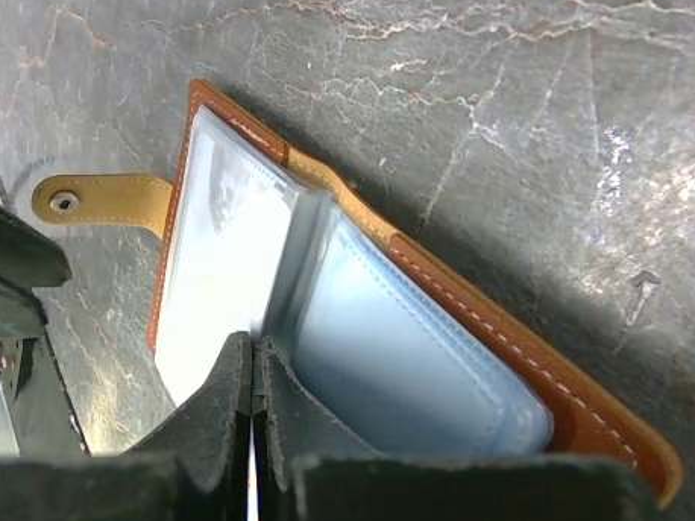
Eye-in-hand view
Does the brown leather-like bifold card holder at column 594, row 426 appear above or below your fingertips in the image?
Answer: below
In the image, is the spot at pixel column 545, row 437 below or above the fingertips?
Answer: below
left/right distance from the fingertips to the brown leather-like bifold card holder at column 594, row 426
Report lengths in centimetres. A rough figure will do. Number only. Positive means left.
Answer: -5
